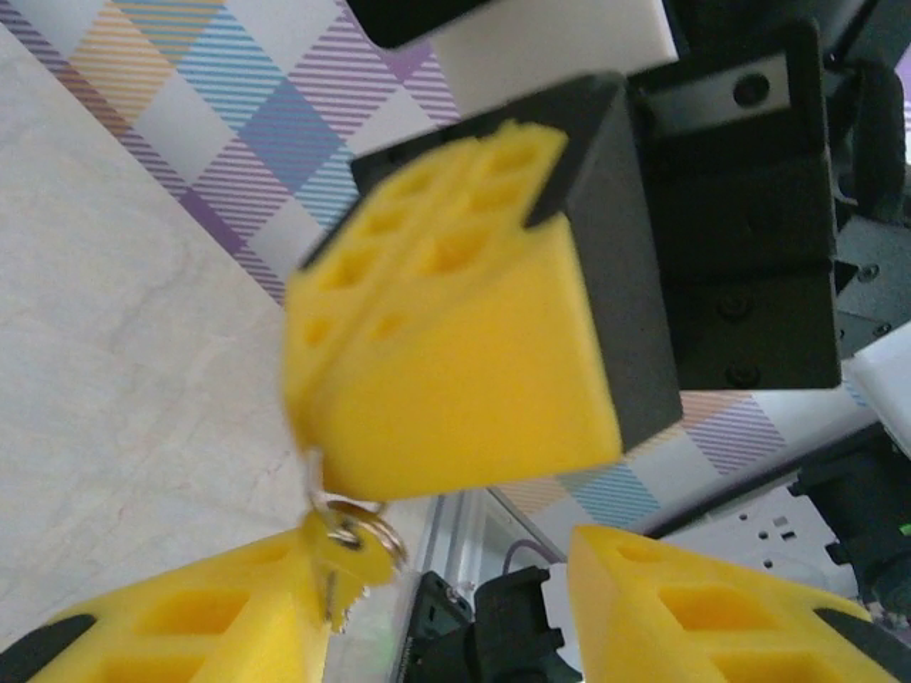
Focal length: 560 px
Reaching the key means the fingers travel 0.5 inches left, 0.7 inches up and 0.6 inches back.
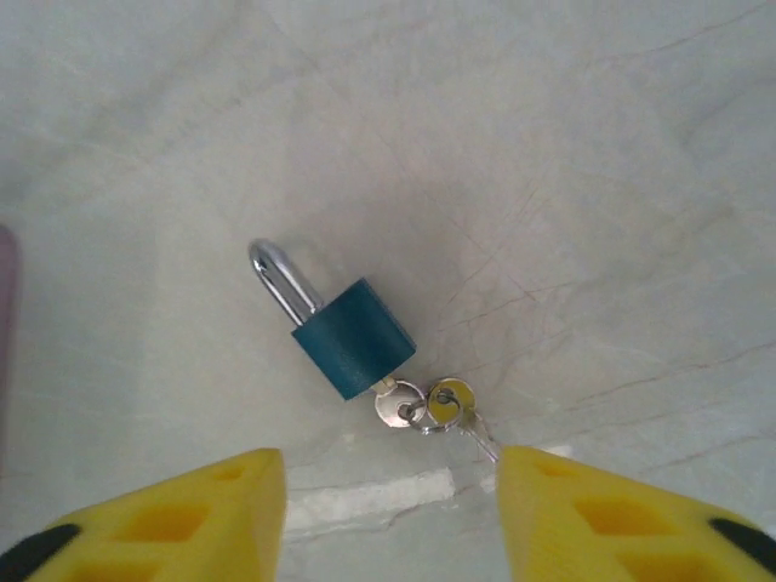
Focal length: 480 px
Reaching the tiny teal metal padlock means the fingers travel 0.4 inches left, 0.3 inches up and 1.4 inches forward.
